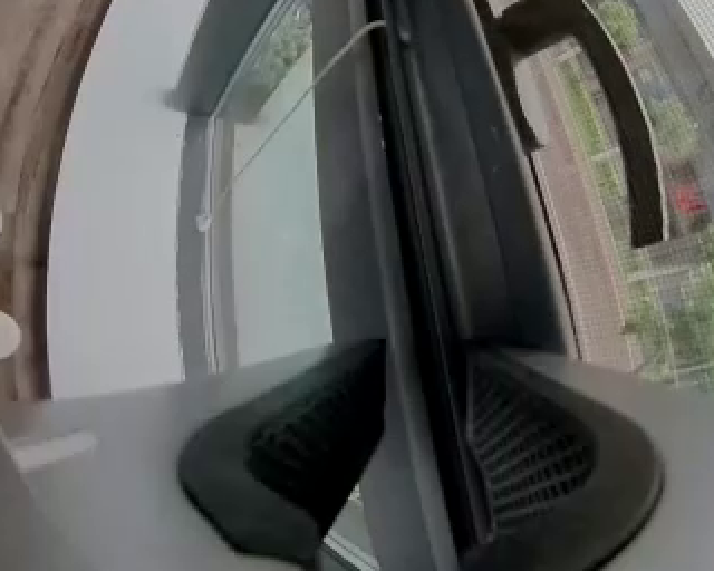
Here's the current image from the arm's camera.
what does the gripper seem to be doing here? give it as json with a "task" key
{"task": "gripping the edge of a window frame, probably to open or close it"}
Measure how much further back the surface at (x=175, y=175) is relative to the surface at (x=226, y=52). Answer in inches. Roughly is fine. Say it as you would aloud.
eight inches
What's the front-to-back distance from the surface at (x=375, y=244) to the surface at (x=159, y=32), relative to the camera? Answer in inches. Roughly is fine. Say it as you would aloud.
twenty-eight inches
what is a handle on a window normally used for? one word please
opening
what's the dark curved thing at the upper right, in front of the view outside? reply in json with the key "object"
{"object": "window handle"}
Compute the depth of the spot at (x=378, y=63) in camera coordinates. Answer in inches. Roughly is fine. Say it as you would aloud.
five inches
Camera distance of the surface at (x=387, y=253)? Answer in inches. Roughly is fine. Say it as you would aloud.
five inches
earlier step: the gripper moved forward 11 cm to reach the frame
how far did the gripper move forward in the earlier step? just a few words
11 cm forward
